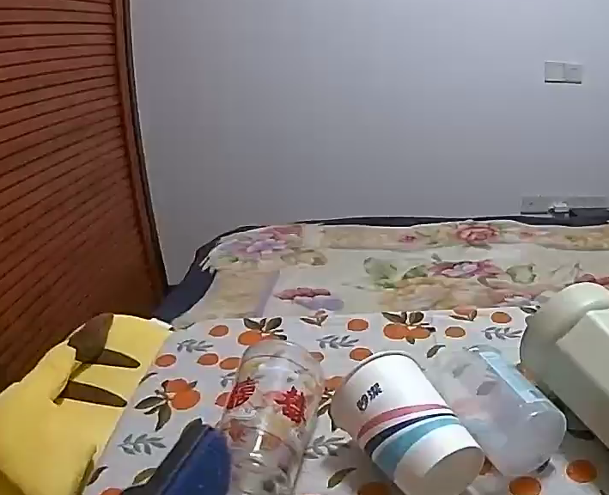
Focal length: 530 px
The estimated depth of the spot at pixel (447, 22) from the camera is 1.99 m.
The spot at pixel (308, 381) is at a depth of 0.35 m.
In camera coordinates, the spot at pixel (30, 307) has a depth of 0.84 m.
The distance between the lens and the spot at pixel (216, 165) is 2.31 m.
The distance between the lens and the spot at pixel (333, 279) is 1.22 m.
